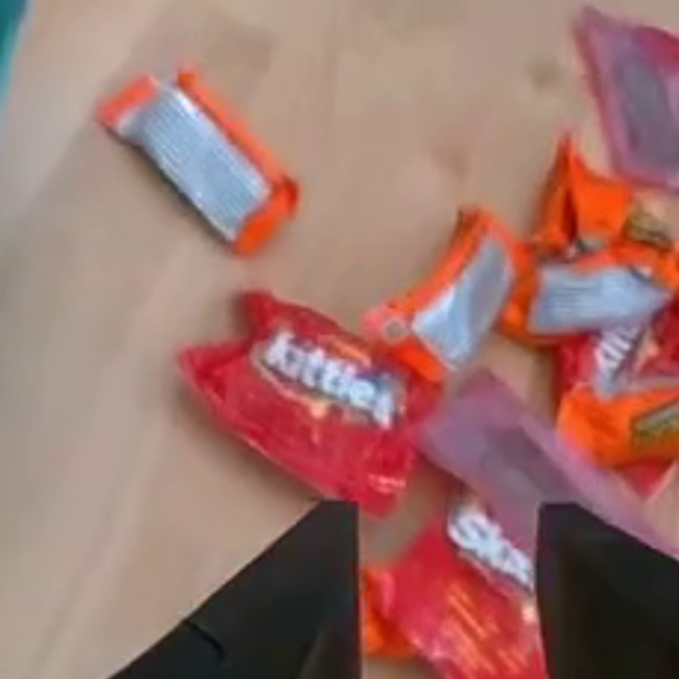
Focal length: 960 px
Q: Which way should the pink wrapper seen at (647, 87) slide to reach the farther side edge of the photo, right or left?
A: left
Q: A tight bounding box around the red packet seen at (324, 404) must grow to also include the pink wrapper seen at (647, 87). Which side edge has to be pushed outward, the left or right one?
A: right
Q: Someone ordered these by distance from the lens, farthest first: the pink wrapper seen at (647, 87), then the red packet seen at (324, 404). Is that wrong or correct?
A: correct
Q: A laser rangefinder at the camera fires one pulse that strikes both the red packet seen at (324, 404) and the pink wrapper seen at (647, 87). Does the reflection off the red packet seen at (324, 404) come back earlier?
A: yes
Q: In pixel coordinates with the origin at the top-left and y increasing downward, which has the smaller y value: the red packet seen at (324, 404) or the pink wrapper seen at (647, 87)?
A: the pink wrapper
